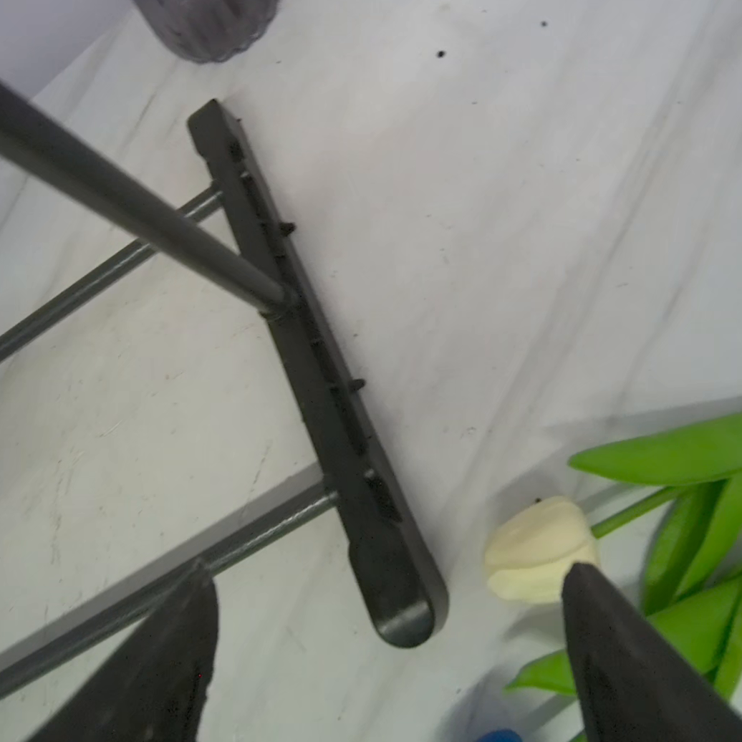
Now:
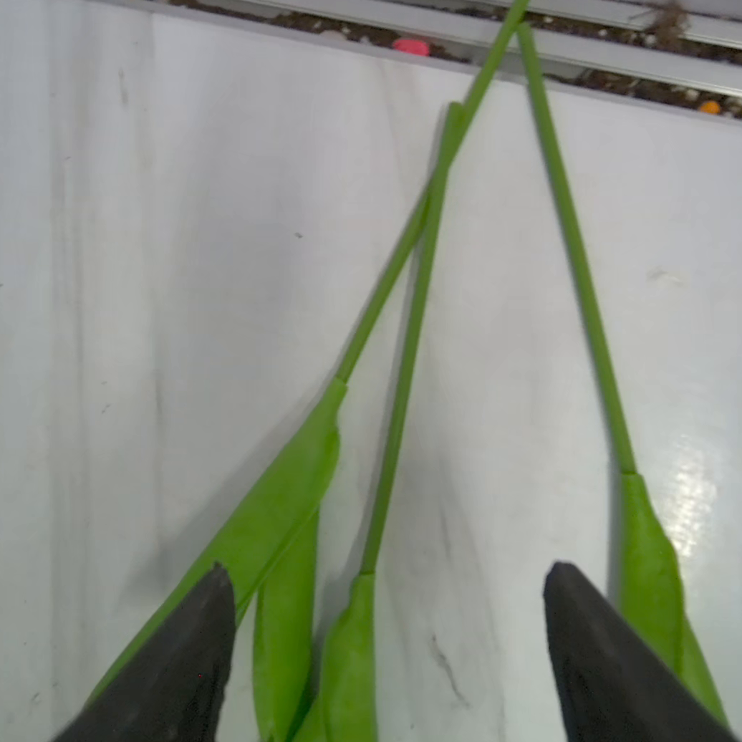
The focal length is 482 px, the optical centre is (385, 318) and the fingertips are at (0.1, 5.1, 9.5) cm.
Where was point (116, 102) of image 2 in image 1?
out of view
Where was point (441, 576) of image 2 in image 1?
out of view
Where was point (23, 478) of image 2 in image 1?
[532, 292]
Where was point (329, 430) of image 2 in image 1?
out of view
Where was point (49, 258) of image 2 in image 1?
[627, 162]
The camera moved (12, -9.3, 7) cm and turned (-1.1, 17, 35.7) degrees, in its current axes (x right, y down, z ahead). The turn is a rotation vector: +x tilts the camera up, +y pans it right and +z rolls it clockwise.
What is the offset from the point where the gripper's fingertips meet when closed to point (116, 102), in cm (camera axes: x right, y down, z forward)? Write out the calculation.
Same point in image 1: out of view, so can't triangulate
Depth ≈ 19.9 cm
Right of the camera ≈ -11.1 cm
Down from the camera ≈ -8.3 cm
From the fingertips = (right, down, depth) - fingertips = (-11.1, -8.3, 19.9) - (0.1, 5.1, 9.5) = (-11.2, -13.4, 10.4) cm
Would the fingertips close on that exact spot? no
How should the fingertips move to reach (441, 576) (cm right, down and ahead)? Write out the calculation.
Same point in image 1: out of view, so can't triangulate
Depth ≈ 15.2 cm
Right of the camera ≈ 1.8 cm
Down from the camera ≈ 7.6 cm
From the fingertips = (right, down, depth) - fingertips = (1.8, 7.6, 15.2) - (0.1, 5.1, 9.5) = (1.7, 2.5, 5.7) cm
Would the fingertips close on that exact spot? no
